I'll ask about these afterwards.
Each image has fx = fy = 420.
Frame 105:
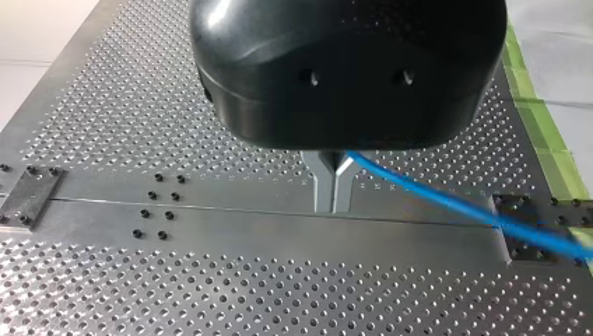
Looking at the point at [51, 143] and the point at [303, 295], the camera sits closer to the point at [303, 295].
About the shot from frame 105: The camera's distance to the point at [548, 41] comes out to 0.831m.
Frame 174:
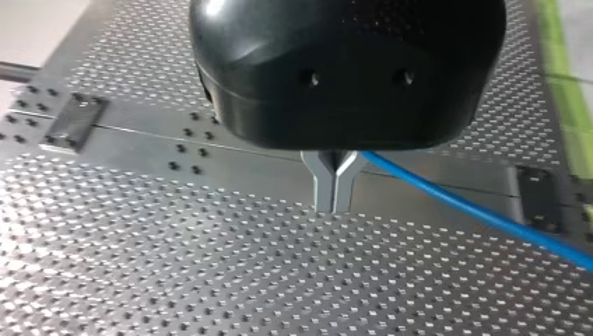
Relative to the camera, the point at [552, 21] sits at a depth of 0.788m.
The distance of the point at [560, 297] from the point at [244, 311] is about 0.352m.
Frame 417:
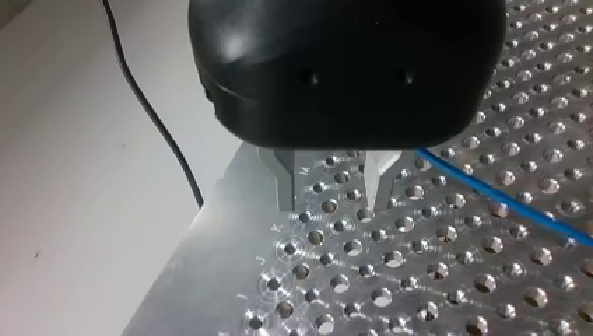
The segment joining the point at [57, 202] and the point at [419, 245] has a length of 1.274m.
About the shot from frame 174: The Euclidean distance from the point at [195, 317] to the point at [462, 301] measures 0.289m.
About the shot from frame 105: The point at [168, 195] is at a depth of 0.558m.
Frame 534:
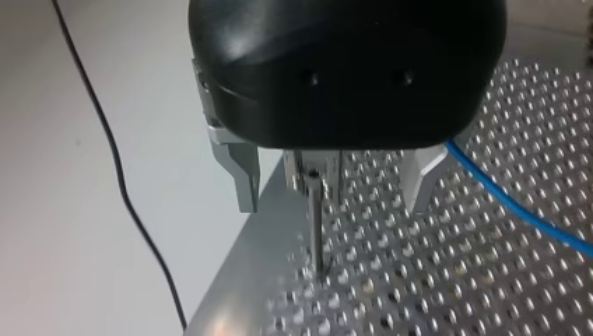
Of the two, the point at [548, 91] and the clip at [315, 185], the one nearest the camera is the clip at [315, 185].
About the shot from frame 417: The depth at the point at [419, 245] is 0.206m.
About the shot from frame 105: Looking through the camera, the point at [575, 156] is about 0.623m away.
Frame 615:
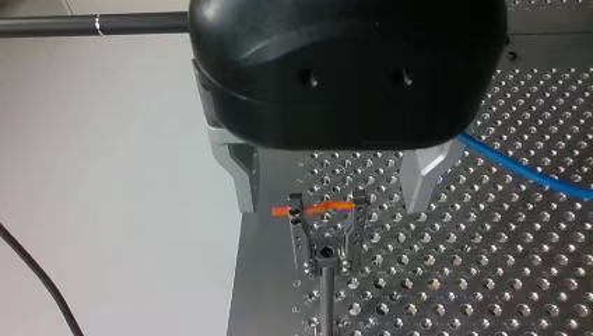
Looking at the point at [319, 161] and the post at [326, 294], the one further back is the point at [319, 161].
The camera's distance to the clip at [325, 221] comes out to 0.362m.
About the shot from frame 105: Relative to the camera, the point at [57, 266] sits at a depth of 0.487m.
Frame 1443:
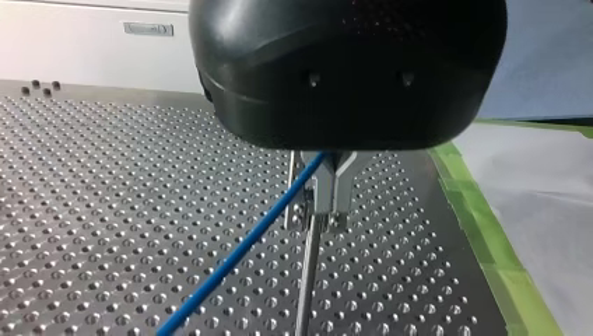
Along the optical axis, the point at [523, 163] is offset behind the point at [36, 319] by 0.275m.
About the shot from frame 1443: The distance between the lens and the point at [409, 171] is 0.506m.
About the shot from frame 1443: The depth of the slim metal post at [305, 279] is 0.242m.
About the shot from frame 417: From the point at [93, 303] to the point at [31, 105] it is 0.926m.
